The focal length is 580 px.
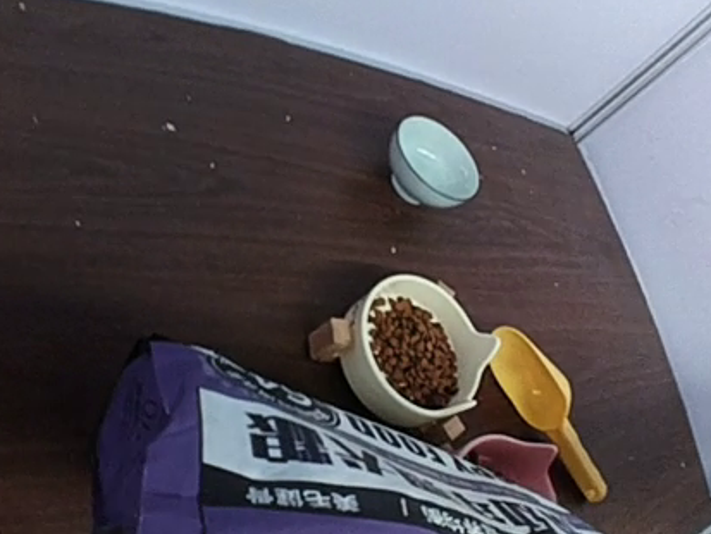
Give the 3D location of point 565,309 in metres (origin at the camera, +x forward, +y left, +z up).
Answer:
(0.716, -0.272, -0.054)

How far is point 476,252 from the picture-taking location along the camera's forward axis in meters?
0.665

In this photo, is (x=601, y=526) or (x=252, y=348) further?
(x=601, y=526)

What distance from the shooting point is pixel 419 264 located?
1.968ft

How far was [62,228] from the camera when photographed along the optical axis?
1.330ft

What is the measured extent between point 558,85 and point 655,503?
2.202 ft

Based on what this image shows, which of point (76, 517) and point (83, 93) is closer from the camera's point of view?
point (76, 517)

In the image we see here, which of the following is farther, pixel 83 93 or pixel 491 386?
pixel 491 386

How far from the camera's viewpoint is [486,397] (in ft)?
1.842

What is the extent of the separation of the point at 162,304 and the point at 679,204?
0.848 metres

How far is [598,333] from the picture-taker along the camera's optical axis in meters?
0.733

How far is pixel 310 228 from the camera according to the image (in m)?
0.543

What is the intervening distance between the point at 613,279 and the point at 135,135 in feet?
2.289

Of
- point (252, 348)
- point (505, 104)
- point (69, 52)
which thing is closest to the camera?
point (252, 348)

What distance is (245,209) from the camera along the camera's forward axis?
1.678 ft

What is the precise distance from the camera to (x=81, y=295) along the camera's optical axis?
390mm

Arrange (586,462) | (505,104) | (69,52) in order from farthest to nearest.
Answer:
(505,104)
(586,462)
(69,52)

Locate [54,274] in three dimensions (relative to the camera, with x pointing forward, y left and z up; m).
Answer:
(0.385, 0.221, -0.006)

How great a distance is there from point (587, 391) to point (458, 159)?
1.057 feet

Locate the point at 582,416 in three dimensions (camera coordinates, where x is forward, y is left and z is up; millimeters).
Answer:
(636, -270, -175)

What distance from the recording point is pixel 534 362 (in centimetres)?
55.0

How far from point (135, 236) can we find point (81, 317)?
85mm

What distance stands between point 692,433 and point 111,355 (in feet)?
2.696
